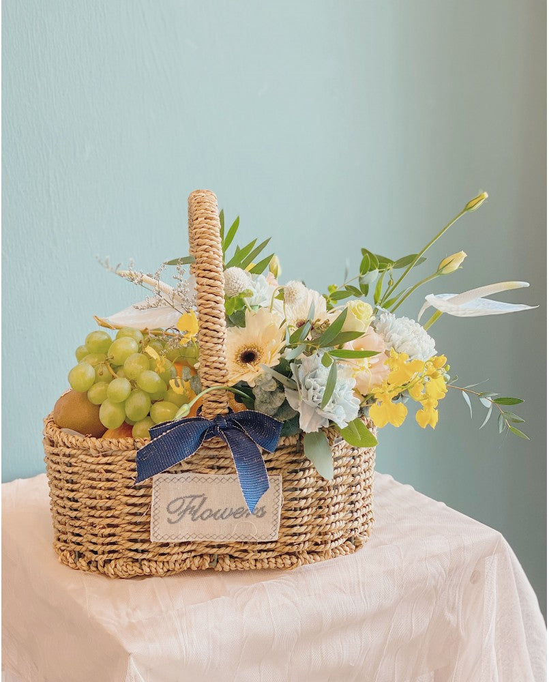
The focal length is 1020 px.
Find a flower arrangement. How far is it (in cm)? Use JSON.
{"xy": [288, 349], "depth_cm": 92.0}
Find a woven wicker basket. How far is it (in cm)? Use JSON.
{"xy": [125, 507], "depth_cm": 91.9}
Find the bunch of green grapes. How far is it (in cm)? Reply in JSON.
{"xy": [128, 378], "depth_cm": 94.6}
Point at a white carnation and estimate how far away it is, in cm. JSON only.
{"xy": [406, 336], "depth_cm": 94.3}
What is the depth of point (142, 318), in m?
1.022
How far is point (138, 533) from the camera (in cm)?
92.9
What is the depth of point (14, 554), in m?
1.018
